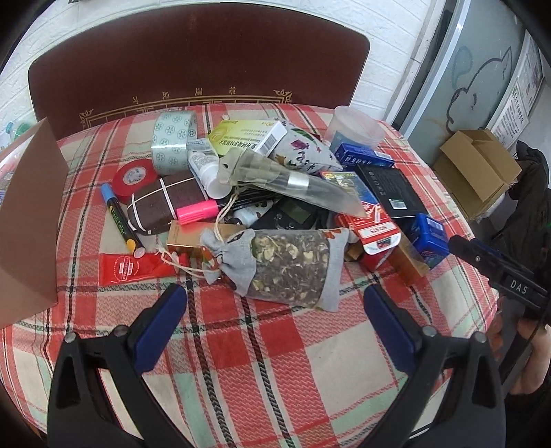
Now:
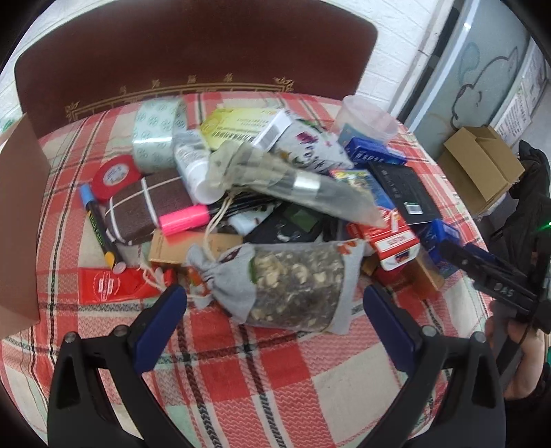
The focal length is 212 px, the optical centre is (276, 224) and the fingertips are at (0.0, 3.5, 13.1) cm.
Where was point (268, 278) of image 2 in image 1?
[266, 254]
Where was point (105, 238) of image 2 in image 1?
[126, 228]
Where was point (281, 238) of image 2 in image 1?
[278, 227]
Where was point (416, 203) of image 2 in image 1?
[401, 200]
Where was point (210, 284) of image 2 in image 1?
[219, 260]
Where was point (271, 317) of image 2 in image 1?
[268, 287]
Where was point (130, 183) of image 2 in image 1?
[148, 183]
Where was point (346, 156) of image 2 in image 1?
[336, 160]
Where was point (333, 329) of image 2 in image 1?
[323, 306]
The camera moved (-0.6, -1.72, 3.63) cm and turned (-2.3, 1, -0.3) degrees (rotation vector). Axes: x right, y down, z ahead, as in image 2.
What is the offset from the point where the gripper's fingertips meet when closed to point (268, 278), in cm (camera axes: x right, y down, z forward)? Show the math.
Match in image 1: (266, 254)
Lens distortion: small
With the camera's turn undone = (266, 254) rotated by (2.3, -1, 0.3) degrees = (262, 245)
Shift in y = 245 − 278 = -33 px
Pixels from centre = 245 − 224 = 21 px
Depth = (focal length × move down − pixels from centre × move ahead) ÷ shift = (212 × (-1.72) − 21 × 3.63) ÷ (-33) = (-364.64 − 76.23) ÷ (-33) = -440.87 ÷ (-33) = 13.4 cm
Right of the camera = (x − centre x) × depth ÷ focal length = (268 − 276) × 13.4 ÷ 212 = -0.5 cm
Down from the camera = (y − centre y) × depth ÷ focal length = (278 − 224) × 13.4 ÷ 212 = 3.4 cm
Offset = (right, down, depth) − fingertips = (-0.5, 3.4, 13.4) − (0.0, 3.5, 13.1) = (-0.5, -0.1, 0.3) cm
Would closing now pinch that exact spot? yes
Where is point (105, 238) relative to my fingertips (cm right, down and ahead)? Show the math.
Match in image 1: (126, 228)
Lens distortion: too large to triangulate
Depth ≈ 14.9 cm
Right of the camera ≈ -15.9 cm
Down from the camera ≈ 1.3 cm
Offset = (right, down, depth) − fingertips = (-15.9, 1.3, 14.9) − (0.0, 3.5, 13.1) = (-15.9, -2.2, 1.8) cm
Would closing now pinch that exact spot? no
